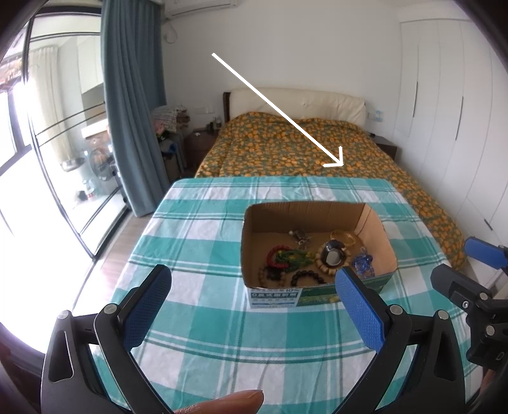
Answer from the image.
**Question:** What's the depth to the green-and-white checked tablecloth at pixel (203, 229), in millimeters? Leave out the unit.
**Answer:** 507

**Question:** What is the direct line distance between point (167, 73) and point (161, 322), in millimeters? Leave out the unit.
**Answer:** 2664

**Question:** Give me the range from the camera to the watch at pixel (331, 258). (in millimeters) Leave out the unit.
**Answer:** 390

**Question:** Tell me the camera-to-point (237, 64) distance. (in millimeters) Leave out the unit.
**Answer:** 1836

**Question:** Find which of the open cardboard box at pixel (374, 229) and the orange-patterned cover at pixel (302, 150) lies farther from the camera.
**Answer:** orange-patterned cover

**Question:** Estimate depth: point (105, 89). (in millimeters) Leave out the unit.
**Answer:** 994

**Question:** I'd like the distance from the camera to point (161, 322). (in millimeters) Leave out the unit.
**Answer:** 302

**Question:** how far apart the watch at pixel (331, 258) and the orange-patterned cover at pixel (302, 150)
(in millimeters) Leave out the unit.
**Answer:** 1447

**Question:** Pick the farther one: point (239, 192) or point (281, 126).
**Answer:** point (281, 126)

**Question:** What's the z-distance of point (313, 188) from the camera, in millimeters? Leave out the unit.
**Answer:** 639

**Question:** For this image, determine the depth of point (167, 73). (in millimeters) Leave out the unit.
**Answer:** 1872

